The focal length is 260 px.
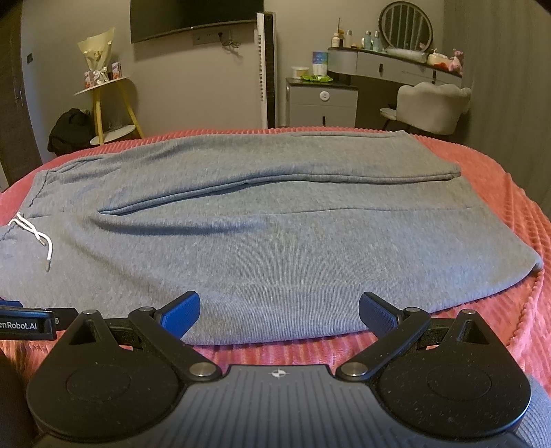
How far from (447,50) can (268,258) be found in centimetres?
209.1

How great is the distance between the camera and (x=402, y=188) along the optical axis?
1.339ft

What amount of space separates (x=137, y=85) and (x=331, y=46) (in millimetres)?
1485

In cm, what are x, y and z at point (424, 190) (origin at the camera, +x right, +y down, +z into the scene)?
(25.7, -8.4, 40.6)

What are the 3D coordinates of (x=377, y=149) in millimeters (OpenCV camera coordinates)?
(215, -194, 524)

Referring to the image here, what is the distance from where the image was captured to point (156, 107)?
1.710 metres

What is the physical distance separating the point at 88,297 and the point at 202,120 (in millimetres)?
1893

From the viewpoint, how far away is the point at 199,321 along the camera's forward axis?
22.5 centimetres

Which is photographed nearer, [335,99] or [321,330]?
[321,330]

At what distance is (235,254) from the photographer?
30.3 centimetres

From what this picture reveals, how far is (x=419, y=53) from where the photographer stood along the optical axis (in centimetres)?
112.2

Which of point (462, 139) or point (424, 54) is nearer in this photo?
point (424, 54)

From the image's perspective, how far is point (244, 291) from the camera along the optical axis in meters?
0.258

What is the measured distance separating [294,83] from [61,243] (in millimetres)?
1402

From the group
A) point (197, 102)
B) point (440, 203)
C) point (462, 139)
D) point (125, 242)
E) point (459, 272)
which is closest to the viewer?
point (459, 272)

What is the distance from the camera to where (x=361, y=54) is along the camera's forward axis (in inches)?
45.77

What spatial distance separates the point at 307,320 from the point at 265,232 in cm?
13.7

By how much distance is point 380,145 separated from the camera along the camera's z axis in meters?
0.546

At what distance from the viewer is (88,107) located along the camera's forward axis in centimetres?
158.2

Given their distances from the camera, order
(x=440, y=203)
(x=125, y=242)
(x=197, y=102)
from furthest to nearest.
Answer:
(x=197, y=102)
(x=440, y=203)
(x=125, y=242)

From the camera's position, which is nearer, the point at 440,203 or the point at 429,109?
the point at 440,203

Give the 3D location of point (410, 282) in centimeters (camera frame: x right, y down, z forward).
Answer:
(14.3, 4.9, 25.6)

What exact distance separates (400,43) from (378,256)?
1888 mm
